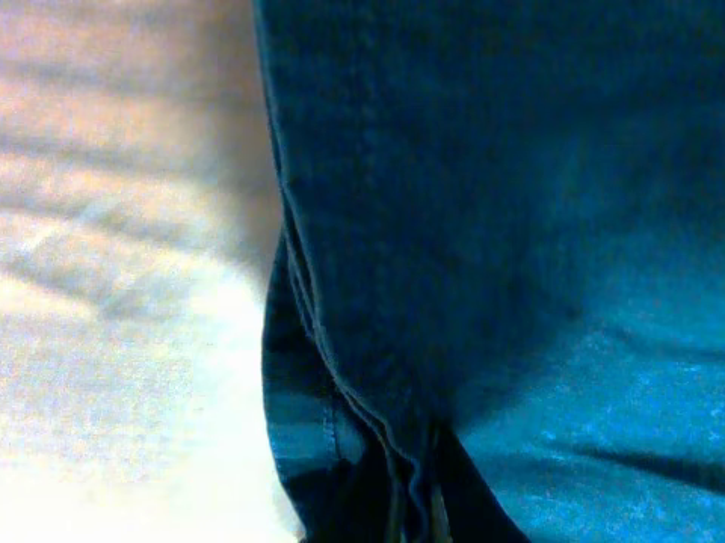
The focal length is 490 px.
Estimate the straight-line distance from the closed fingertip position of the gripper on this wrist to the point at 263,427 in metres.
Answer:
0.037

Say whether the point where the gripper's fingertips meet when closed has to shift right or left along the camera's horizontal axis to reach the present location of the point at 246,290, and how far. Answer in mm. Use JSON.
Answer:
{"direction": "left", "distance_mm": 32}

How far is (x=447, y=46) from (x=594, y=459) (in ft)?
0.308

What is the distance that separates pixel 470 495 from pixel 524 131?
5.6 cm

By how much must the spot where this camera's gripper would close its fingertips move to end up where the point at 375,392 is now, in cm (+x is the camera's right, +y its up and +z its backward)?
(-0.7, 1.0, -0.3)

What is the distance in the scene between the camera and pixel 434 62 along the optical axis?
0.076 metres

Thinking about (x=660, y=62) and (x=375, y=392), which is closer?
(x=660, y=62)

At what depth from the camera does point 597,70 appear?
0.072m

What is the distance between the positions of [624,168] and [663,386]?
0.158 ft

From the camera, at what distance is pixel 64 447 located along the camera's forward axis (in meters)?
0.126

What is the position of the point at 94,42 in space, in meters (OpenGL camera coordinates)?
(-0.042, 0.036, -0.081)

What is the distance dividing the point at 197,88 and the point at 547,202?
61 mm

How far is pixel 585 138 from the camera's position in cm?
7.7

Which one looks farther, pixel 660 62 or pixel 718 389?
pixel 718 389

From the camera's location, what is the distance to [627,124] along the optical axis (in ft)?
0.247

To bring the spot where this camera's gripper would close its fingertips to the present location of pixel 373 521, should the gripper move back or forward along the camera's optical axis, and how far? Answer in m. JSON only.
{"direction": "back", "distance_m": 0.034}

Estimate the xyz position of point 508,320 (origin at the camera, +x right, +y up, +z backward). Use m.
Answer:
(0.028, -0.010, -0.093)

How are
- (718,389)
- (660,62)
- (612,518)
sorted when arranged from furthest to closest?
(612,518)
(718,389)
(660,62)

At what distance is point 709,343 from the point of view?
8.8cm

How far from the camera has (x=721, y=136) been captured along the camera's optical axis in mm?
73

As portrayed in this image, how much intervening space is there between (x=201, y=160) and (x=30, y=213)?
0.036 meters

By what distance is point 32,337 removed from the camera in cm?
11.1

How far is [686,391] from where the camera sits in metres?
0.095

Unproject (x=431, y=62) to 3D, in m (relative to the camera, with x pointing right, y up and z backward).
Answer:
(0.011, 0.033, -0.076)

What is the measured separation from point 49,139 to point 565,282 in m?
0.094

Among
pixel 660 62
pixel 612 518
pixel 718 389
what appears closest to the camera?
pixel 660 62

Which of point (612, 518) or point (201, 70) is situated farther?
point (612, 518)
